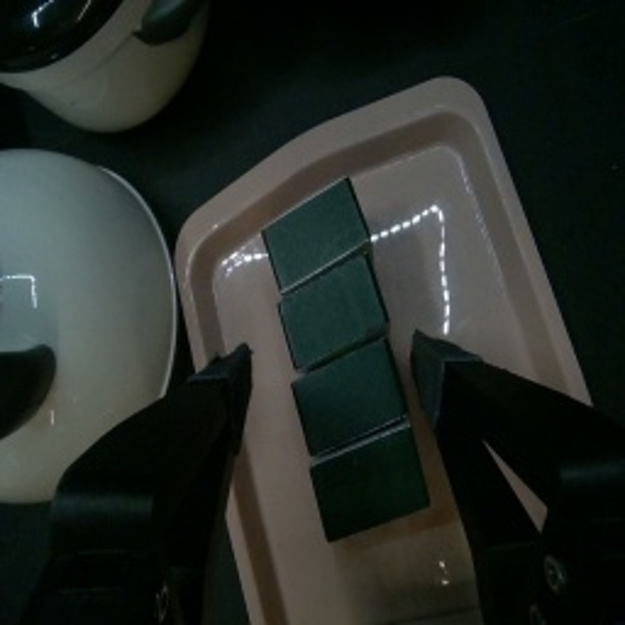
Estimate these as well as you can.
the spot at (401, 181) depth from viewpoint	16.4 cm
can see the pink tray	1
more distant of the spot at (174, 174) / the spot at (91, 291)	The spot at (174, 174)
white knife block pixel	White knife block not found
